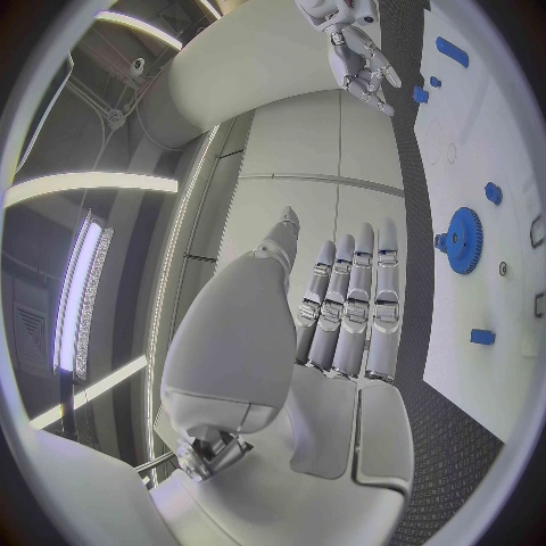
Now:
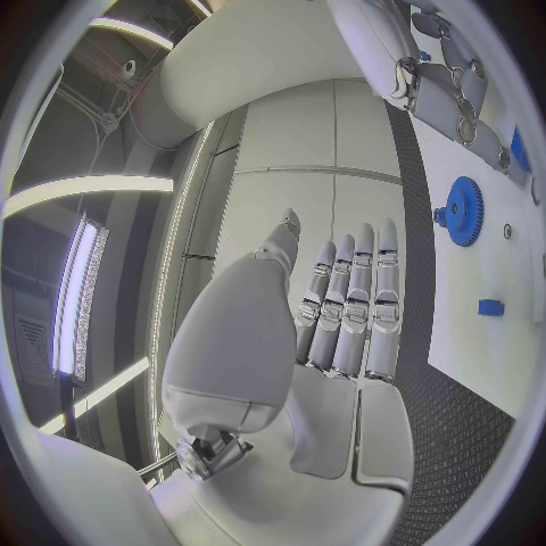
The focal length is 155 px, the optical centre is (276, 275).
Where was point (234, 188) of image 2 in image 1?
[238, 192]
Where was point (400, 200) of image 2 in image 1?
[402, 213]
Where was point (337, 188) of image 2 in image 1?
[340, 197]
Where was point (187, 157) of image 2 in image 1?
[192, 158]
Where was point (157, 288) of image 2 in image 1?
[158, 287]
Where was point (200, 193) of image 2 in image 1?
[204, 195]
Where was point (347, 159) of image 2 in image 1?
[351, 170]
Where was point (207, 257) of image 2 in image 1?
[209, 259]
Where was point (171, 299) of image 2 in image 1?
[171, 299]
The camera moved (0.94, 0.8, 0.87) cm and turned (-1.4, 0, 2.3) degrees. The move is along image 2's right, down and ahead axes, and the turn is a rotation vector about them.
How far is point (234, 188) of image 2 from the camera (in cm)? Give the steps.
In image 1: (238, 192)
Lens distortion: too large to triangulate
Depth by eye ≈ 117.0 cm
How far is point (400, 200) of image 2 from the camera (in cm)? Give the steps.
In image 1: (402, 213)
Lens distortion: too large to triangulate
Depth by eye ≈ 70.5 cm
